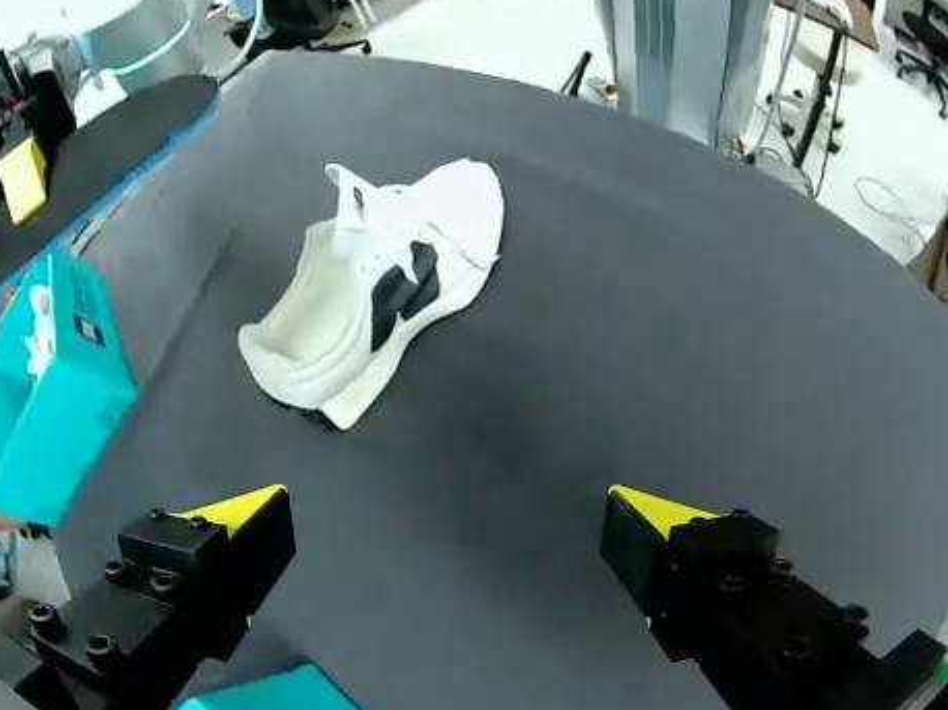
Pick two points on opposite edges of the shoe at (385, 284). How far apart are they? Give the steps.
Real size: about 13.7 cm
Edges: (304, 241), (444, 316)
Size in pixels = sqrt((444 - 304)^2 + (316 - 241)^2) = 159 px
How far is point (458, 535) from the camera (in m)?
0.31
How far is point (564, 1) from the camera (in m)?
2.08
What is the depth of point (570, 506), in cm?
29.7
